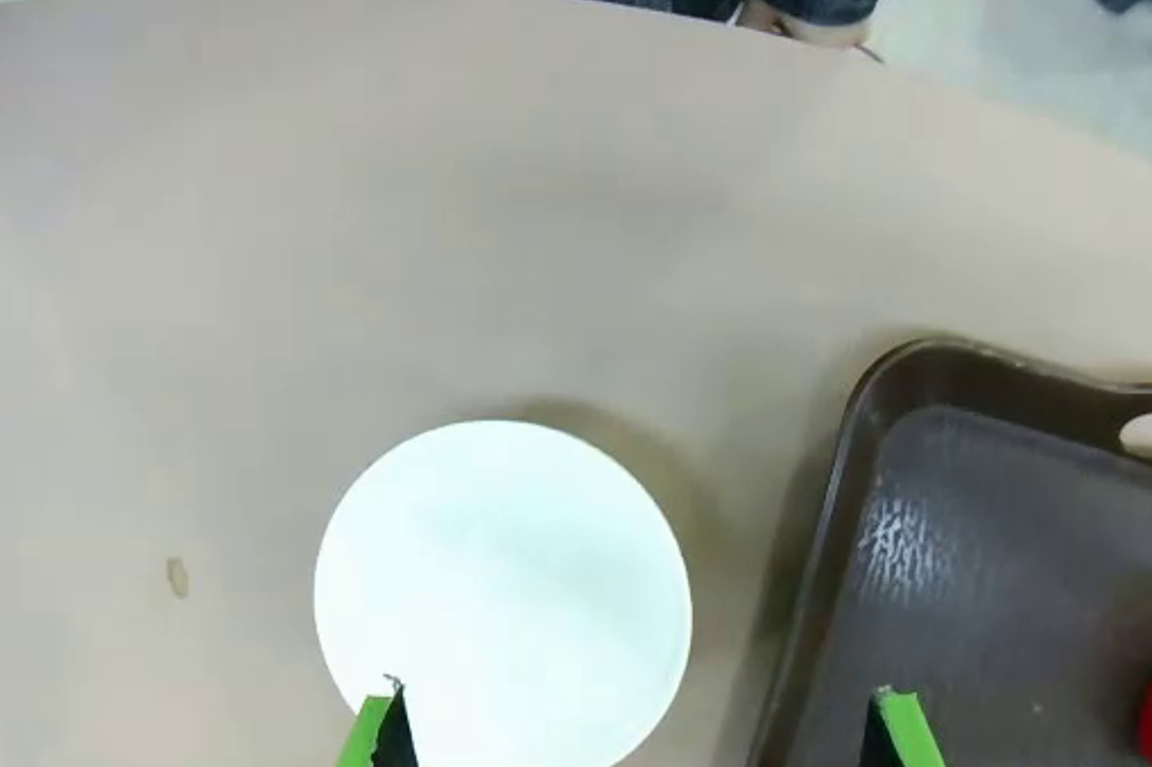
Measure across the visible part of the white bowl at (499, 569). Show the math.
Real span ≈ 11.3 cm
Edge pixels: (360, 476), (651, 731)
Span in the image = sqrt((651 - 360)^2 + (731 - 476)^2) = 387 px
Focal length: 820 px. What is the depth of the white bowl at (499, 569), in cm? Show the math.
Depth = focal length * real span / span in the image = 820 * 11.3 / 387 = 23.9 cm
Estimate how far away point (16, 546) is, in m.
0.303
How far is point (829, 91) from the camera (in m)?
0.253
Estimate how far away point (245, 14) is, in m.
0.264
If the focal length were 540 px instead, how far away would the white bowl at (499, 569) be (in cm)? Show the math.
Depth = focal length * real span / span in the image = 540 * 11.3 / 387 = 15.8 cm
